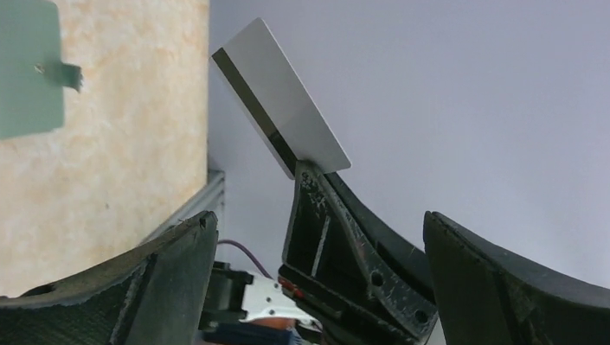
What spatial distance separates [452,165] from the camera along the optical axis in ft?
2.336

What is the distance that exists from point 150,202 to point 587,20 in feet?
2.456

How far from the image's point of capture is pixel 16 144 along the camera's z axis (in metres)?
0.315

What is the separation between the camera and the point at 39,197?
346 millimetres

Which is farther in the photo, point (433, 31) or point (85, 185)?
point (433, 31)

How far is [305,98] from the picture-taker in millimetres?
191

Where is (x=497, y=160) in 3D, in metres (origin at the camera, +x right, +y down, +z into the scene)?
(0.366, -0.023, 0.692)

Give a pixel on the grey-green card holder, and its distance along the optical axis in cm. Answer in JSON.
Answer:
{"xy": [10, 61], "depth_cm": 28.2}

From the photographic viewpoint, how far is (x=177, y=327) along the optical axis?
0.108 m

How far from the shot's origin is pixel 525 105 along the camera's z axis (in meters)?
0.650

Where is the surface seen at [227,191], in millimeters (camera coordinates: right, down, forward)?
(-169, 42, 831)

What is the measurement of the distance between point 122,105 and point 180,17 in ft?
0.576

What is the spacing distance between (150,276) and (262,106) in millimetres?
130

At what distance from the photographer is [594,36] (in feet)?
1.950

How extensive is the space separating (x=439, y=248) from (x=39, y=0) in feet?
1.132

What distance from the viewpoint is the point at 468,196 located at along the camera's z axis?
2.379 feet

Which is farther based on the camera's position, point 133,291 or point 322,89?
point 322,89

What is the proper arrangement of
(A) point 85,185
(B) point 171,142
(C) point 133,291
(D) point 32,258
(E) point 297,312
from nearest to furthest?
1. (C) point 133,291
2. (D) point 32,258
3. (A) point 85,185
4. (E) point 297,312
5. (B) point 171,142
